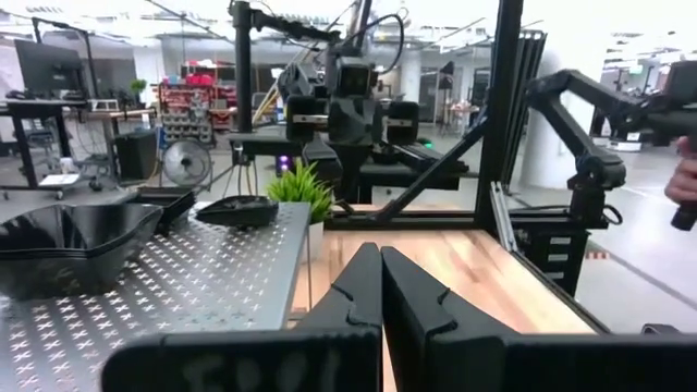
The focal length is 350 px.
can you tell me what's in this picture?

a view past black gripper fingers of a big open workshop, with black dishes on a patterned metal surface to the left, a wooden tabletop, a green plant and black robot arms.

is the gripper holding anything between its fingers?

no, the fingers look closed and empty

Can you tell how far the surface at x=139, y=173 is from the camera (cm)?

398.4 centimeters

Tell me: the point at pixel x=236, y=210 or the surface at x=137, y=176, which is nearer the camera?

the point at pixel x=236, y=210

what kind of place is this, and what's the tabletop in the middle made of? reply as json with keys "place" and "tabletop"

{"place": "workshop or robotics lab", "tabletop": "light wood"}

